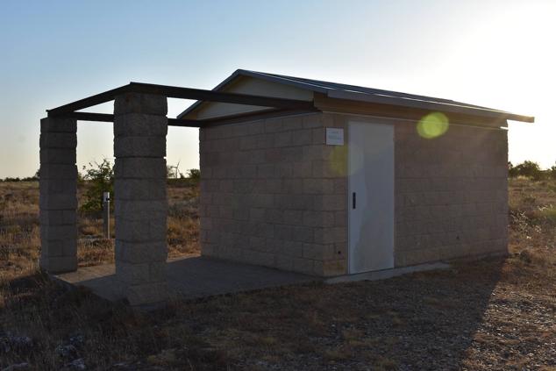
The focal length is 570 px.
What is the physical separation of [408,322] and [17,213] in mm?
20181

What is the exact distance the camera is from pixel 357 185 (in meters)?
9.19

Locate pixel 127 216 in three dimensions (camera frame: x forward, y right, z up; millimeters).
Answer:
(6973, -1845, -376)

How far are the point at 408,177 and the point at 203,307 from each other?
4.74 metres

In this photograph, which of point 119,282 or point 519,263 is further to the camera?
point 519,263

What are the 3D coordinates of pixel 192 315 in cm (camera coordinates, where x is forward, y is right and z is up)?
(678, -102, -155)

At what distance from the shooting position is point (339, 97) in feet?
27.0

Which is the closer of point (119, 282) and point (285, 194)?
point (119, 282)

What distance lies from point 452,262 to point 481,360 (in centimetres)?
546

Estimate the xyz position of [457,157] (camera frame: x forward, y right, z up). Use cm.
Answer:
(1099, 347, 54)

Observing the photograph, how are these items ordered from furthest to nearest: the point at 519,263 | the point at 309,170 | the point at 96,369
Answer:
the point at 519,263 → the point at 309,170 → the point at 96,369

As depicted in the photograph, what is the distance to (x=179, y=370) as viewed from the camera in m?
5.06

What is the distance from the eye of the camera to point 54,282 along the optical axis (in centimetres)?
898

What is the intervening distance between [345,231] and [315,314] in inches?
99.0

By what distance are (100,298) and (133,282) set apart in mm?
874

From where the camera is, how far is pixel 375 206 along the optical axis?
9516 mm

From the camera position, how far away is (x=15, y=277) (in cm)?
948

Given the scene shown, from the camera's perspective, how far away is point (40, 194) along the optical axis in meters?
9.67

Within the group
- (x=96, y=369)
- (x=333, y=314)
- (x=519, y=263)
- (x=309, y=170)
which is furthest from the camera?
(x=519, y=263)

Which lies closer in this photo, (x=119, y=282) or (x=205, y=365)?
(x=205, y=365)

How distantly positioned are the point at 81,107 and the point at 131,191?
216 cm

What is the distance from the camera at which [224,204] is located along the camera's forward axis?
10.9m

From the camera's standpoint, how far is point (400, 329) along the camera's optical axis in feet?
21.0
